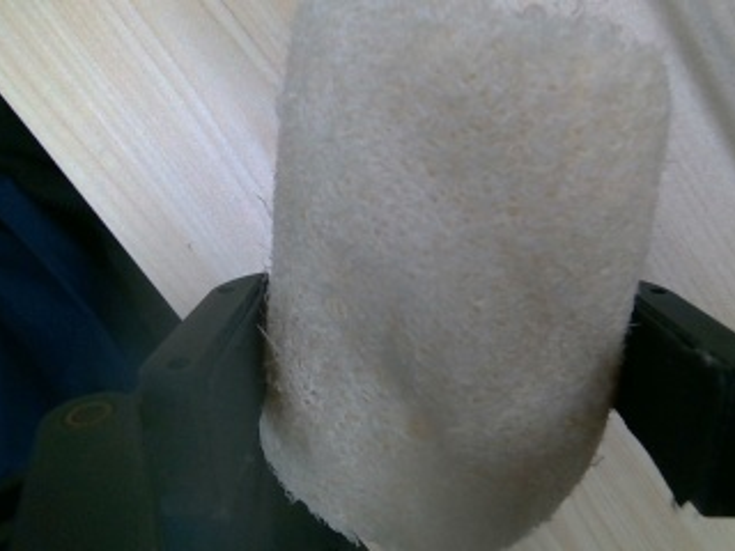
Question: I'd like the distance from the camera to the surface at (630, 65).
Answer: about 5.9 cm

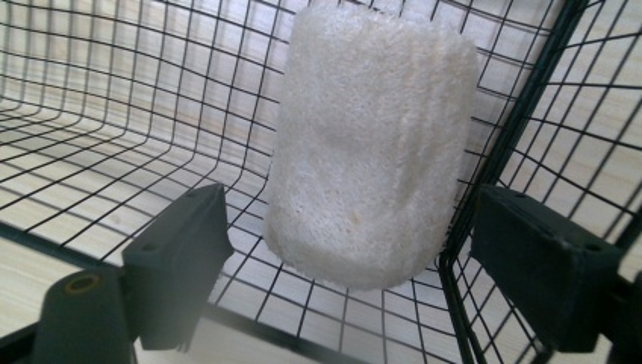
Question: I'd like the distance from the camera to the surface at (507, 61).
Answer: about 13.0 cm

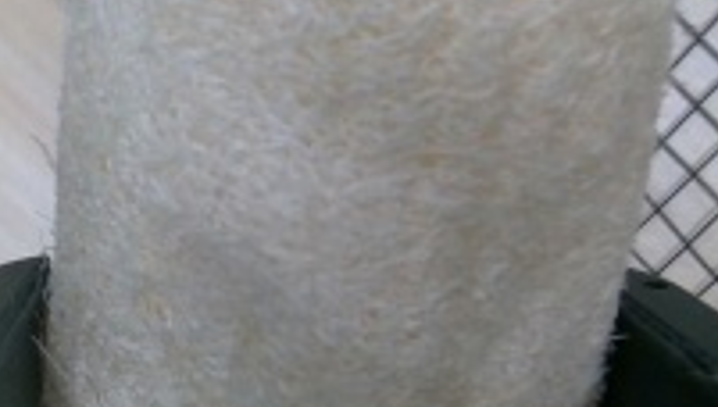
Question: I'd like the distance from the camera to the surface at (83, 312).
Answer: about 7.3 cm

